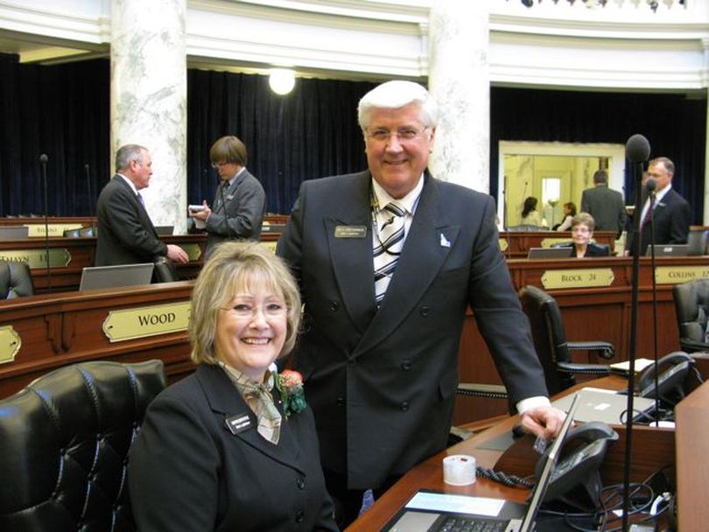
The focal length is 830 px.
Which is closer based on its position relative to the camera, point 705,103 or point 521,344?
point 521,344

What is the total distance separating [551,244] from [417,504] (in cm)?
723

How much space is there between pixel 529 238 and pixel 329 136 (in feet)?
15.6

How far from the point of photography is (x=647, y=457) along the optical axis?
64.9 inches

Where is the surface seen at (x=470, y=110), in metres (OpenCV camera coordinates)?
(1.20, -1.61, 8.65)

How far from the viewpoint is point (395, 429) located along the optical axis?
184 cm

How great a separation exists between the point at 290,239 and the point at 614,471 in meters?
0.89

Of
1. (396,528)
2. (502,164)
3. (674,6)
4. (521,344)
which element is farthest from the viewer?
(502,164)

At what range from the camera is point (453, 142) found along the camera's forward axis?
28.2 feet

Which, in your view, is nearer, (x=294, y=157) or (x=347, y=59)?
(x=347, y=59)

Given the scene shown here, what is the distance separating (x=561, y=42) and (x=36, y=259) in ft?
24.0

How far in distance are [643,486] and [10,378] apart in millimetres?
1993

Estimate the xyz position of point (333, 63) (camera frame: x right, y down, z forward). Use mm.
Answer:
(-227, -2234, 9188)

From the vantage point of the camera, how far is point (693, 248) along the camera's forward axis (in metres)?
6.14

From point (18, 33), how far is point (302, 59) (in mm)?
2894

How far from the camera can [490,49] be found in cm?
997

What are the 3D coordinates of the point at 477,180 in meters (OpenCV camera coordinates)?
(1.27, -0.88, 8.61)

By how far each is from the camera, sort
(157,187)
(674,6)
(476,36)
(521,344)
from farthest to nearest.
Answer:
1. (674,6)
2. (476,36)
3. (157,187)
4. (521,344)

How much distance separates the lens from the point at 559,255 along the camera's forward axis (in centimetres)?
586

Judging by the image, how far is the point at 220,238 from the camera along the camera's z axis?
16.3 ft

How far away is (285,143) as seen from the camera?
40.1 ft

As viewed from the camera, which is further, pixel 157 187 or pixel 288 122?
pixel 288 122

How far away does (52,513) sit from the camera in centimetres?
139
